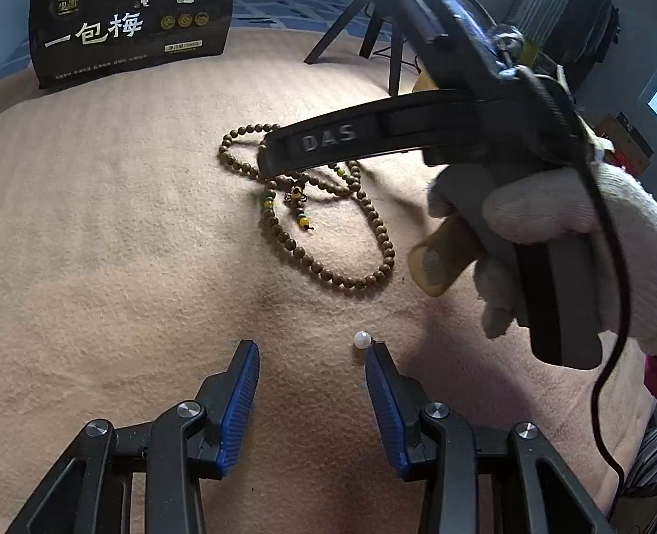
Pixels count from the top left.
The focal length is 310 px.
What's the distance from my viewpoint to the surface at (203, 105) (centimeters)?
It's roughly 23.2 cm from the lens.
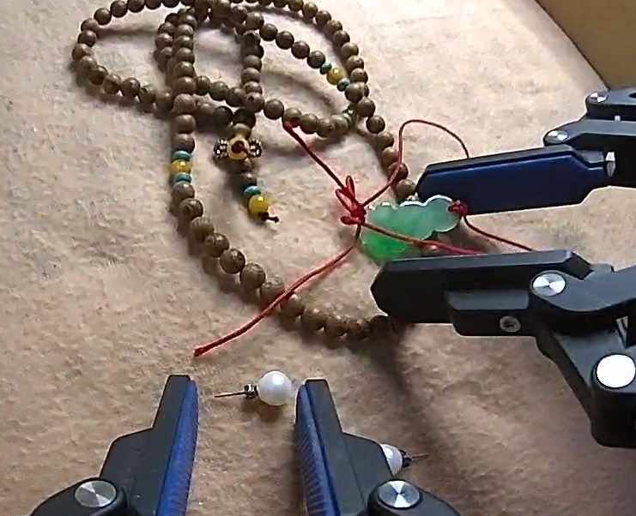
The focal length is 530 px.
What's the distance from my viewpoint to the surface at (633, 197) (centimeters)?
It's roughly 21.4 cm from the lens.
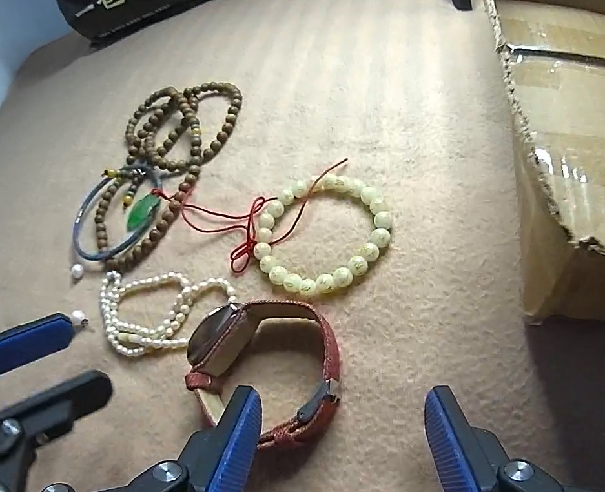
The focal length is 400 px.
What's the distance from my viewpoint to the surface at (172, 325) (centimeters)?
It's roughly 17.5 cm from the lens.
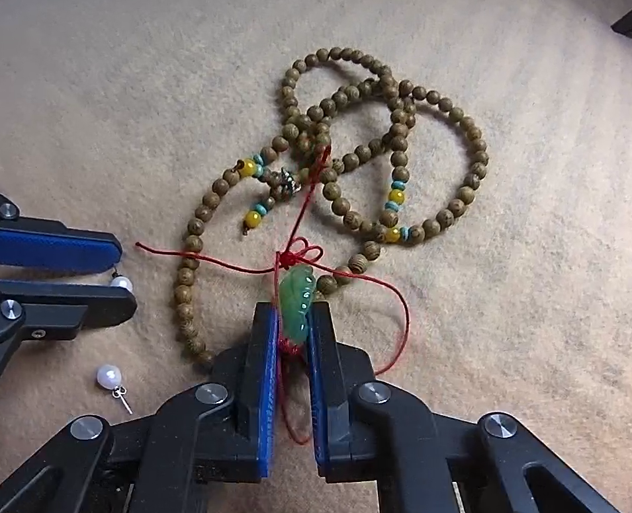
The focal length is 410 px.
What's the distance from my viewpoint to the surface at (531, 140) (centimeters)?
It's roughly 15.9 cm from the lens.
